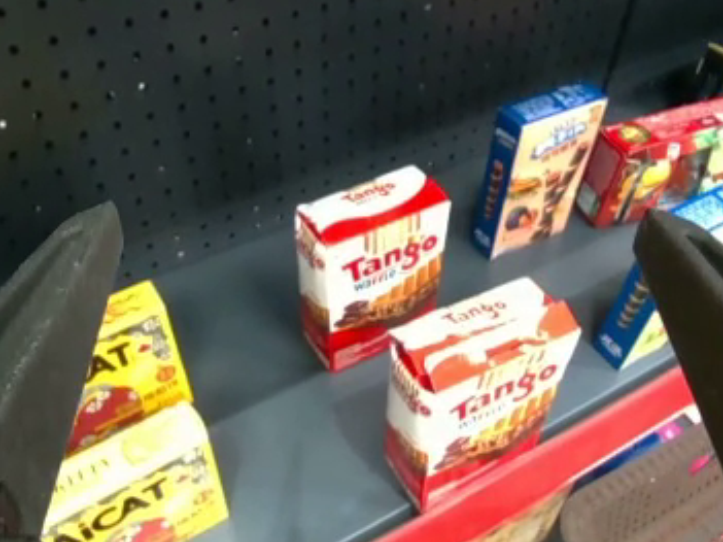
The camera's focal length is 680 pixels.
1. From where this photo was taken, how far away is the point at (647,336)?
0.495 m
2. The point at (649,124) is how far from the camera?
0.587 m
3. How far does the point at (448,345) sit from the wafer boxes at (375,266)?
0.108 m
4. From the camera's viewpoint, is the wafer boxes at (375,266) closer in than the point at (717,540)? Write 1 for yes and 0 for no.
1
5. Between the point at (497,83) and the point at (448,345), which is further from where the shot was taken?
the point at (497,83)
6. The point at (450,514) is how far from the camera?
0.451 m
